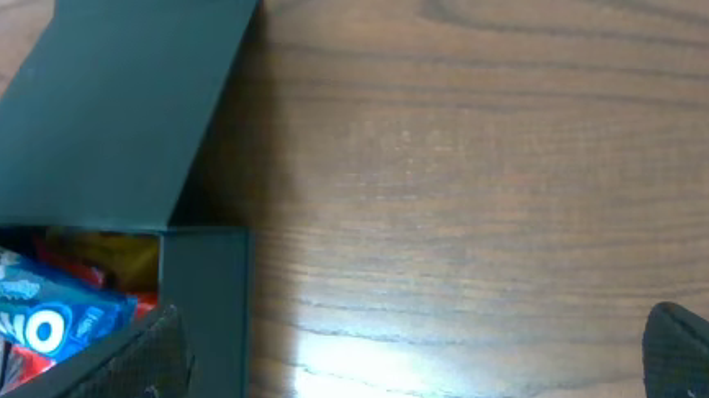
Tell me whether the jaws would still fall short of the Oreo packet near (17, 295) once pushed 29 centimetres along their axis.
nope
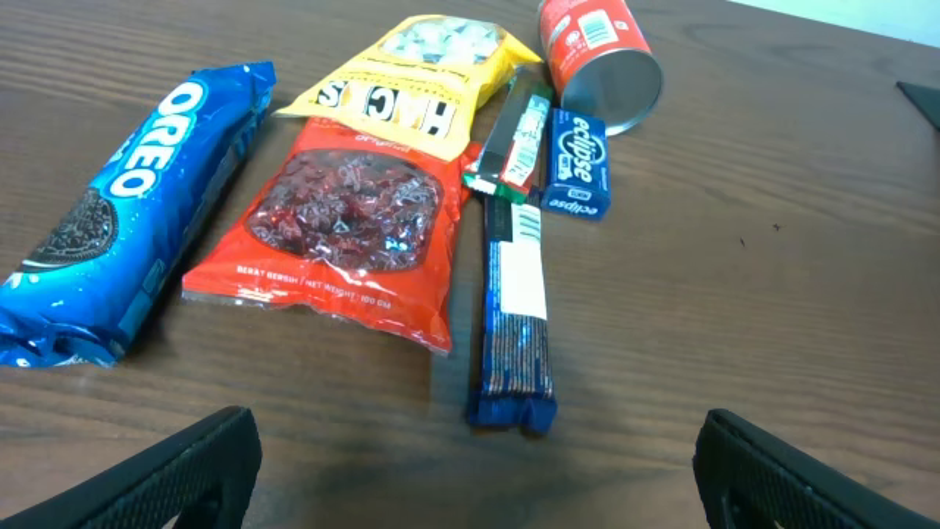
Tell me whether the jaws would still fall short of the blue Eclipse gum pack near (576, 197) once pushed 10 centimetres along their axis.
yep
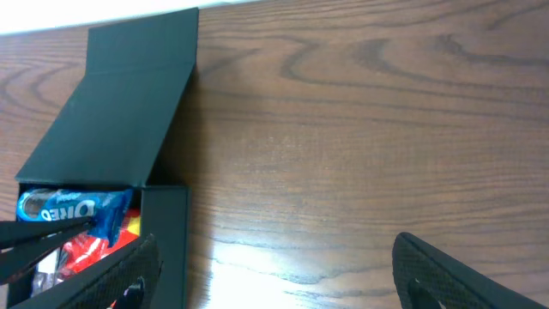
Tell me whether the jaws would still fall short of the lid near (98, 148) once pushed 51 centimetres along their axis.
nope
